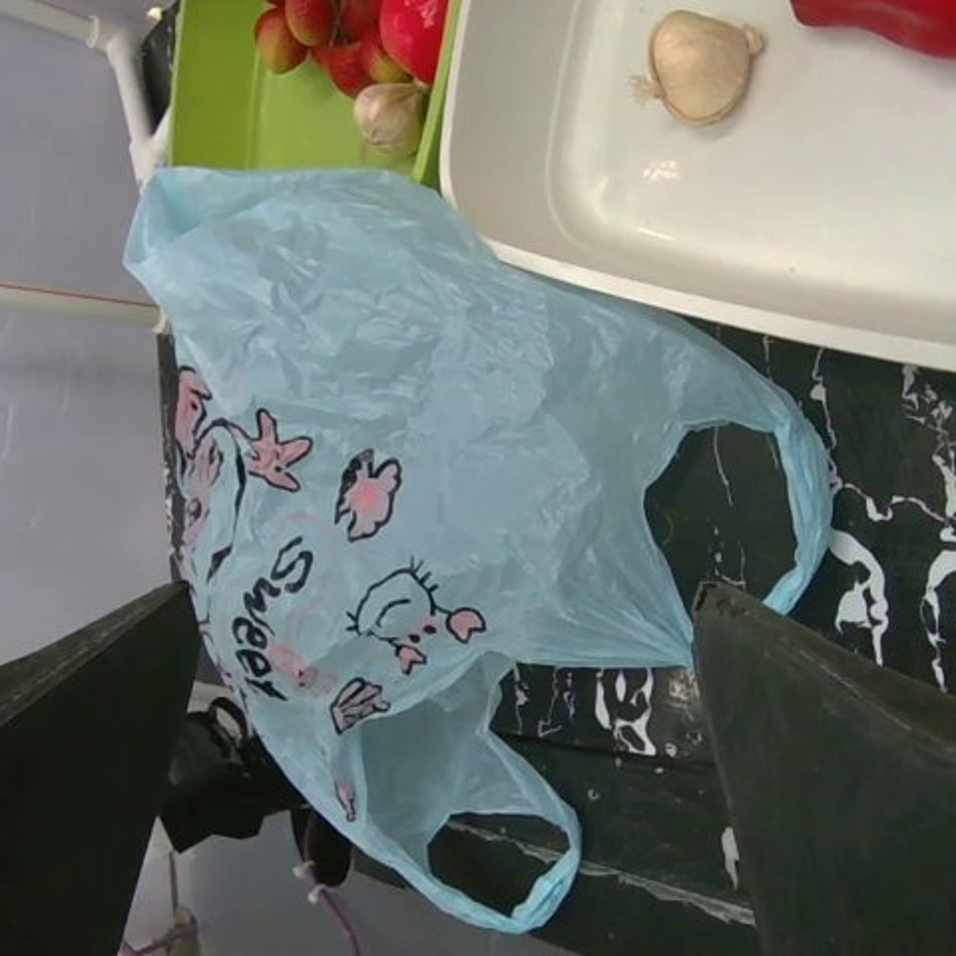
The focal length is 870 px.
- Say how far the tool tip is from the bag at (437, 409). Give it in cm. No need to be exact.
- about 26 cm
